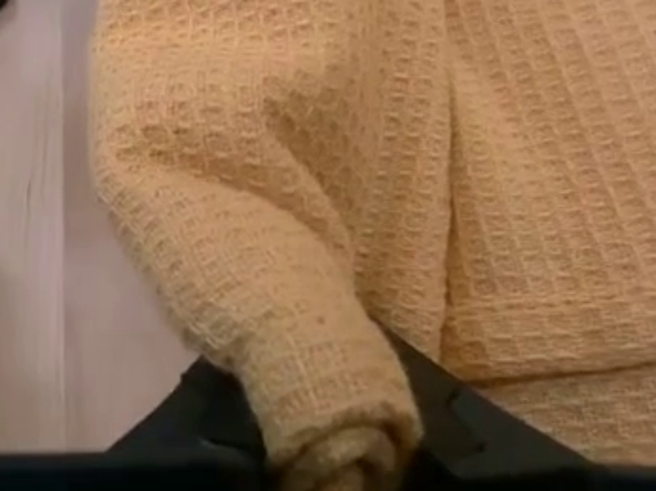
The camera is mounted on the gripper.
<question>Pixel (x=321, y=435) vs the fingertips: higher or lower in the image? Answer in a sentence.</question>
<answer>Pixel (x=321, y=435) is lower in the image.</answer>
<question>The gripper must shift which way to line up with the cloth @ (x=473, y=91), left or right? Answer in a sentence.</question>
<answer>Measured against the claw, the cloth @ (x=473, y=91) lies right.</answer>
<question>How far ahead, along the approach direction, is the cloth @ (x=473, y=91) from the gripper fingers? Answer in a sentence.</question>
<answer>Moving straight along its axis, the tool tip reaches the level of the cloth @ (x=473, y=91) after 0.9 inches.</answer>
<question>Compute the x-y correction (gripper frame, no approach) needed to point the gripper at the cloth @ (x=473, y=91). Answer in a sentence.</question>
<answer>The sideways and vertical offset from the gripper's axis to the cloth @ (x=473, y=91) is 1.3 inches to the right and 1.5 inches up.</answer>
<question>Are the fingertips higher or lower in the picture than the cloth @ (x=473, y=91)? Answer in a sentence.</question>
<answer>The fingertips are lower in the picture.</answer>
